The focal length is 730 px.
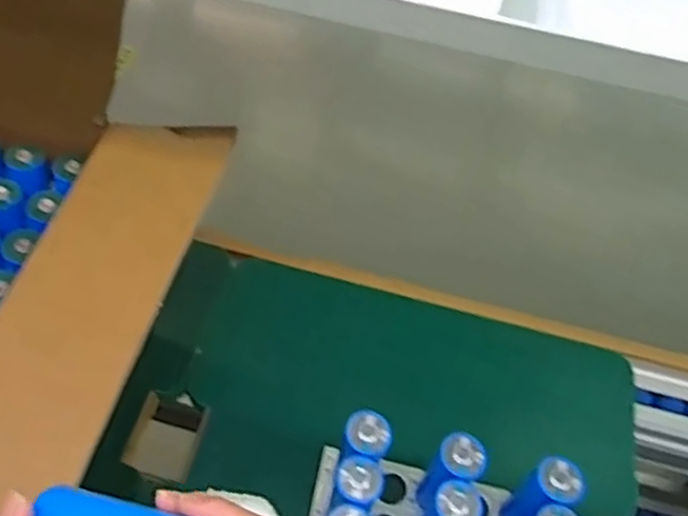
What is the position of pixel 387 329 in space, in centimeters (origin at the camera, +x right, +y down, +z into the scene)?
(5.4, 9.0, 93.9)

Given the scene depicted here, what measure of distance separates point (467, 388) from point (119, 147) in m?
0.507

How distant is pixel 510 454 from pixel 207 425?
1.149 ft

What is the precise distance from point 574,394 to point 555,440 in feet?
0.201

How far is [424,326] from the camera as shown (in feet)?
3.088

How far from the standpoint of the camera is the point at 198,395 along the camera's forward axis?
33.39 inches

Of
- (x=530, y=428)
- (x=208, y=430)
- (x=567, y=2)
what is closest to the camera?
(x=567, y=2)

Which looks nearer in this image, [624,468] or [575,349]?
[624,468]

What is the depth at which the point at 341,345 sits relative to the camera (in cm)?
94.0

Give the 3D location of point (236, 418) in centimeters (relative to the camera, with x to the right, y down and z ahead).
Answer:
(-12.3, 18.3, 83.3)

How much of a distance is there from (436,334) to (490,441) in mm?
144

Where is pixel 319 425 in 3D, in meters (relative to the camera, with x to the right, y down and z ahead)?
(-0.030, 0.198, 0.869)

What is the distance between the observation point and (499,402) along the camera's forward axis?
90.1 centimetres

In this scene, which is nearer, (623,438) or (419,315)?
(623,438)

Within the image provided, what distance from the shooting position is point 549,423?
87.5 cm

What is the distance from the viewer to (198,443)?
782 millimetres

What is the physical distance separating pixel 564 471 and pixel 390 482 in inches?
7.46

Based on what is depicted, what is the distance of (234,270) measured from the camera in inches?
36.11

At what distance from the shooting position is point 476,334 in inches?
36.93

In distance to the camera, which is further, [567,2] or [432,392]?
[432,392]

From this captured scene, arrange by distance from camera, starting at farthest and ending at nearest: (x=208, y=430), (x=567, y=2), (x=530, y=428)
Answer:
(x=530, y=428)
(x=208, y=430)
(x=567, y=2)

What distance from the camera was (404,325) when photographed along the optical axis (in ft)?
3.083

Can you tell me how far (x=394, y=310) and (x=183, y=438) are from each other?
0.304 m
